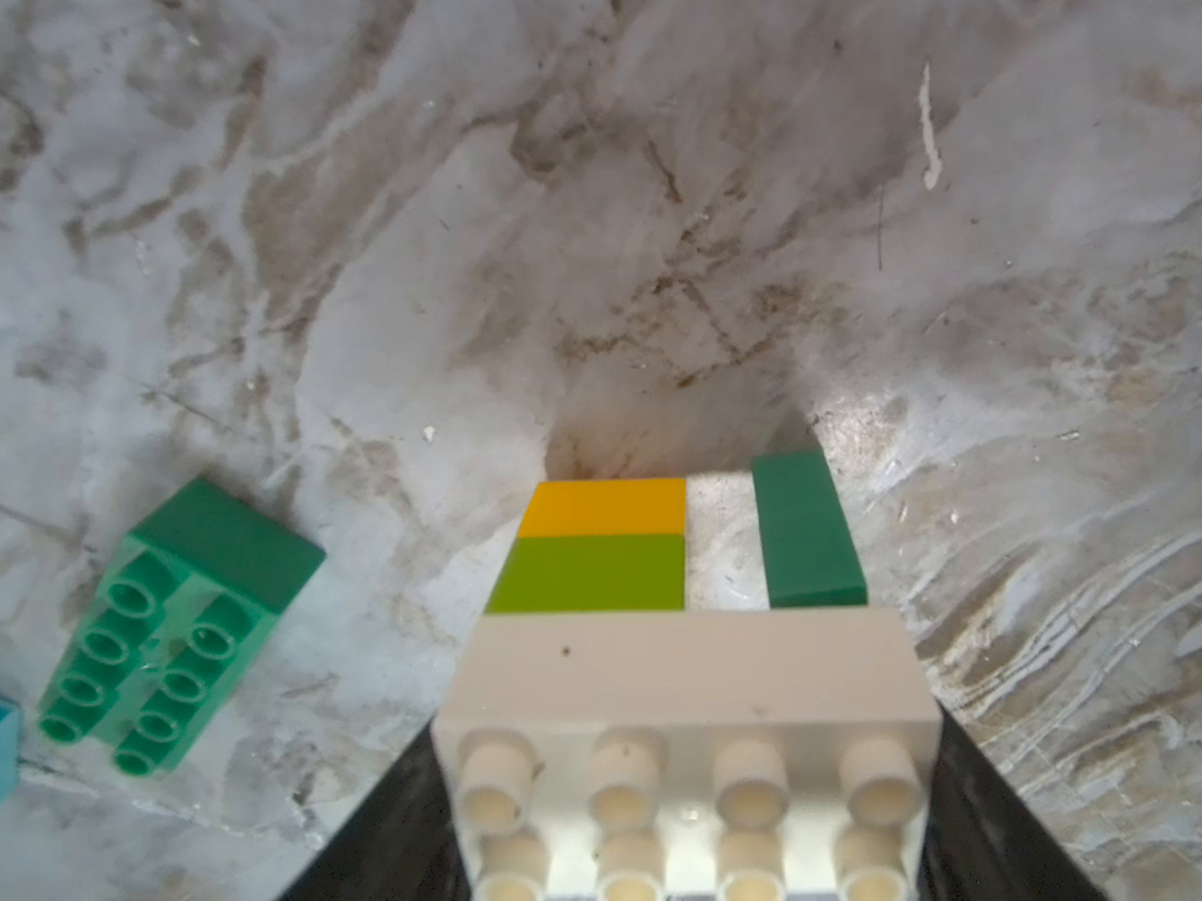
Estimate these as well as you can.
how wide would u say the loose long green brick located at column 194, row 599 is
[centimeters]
3.3 centimeters
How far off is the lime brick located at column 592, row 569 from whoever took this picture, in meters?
0.101 meters
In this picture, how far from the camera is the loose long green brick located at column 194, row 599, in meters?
0.122 meters
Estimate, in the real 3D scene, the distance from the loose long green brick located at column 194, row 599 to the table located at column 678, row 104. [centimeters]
13.1 centimeters
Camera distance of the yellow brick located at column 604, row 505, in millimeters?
116 millimeters
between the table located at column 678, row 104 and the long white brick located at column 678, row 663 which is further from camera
The table
